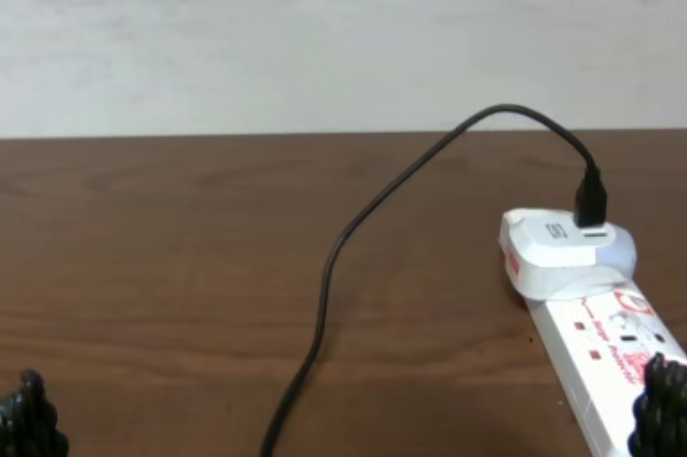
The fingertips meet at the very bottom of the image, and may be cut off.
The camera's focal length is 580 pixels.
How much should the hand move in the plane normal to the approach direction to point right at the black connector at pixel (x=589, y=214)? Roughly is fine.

right: 15 cm, down: 6 cm

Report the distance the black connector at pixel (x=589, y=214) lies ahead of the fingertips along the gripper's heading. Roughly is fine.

24 cm

